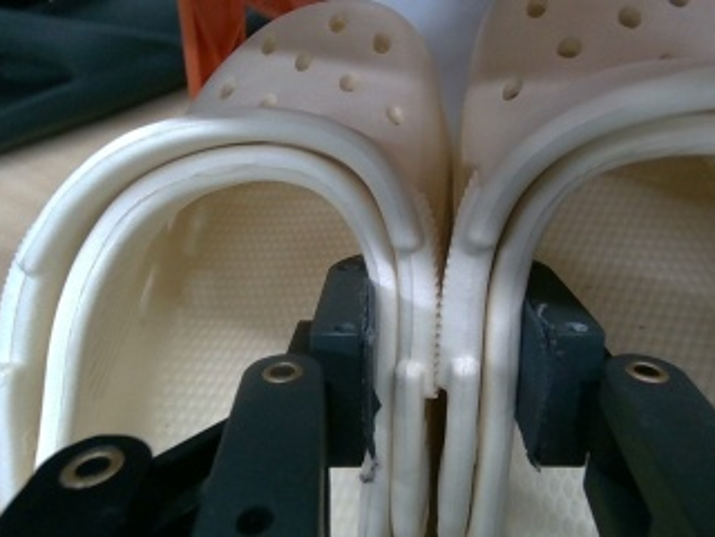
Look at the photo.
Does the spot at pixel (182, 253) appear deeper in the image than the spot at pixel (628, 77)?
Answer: Yes.
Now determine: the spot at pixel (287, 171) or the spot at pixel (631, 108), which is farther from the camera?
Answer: The spot at pixel (287, 171).
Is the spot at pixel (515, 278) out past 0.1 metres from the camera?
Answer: No.
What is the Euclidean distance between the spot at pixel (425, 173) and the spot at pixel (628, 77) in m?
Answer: 0.072 metres.
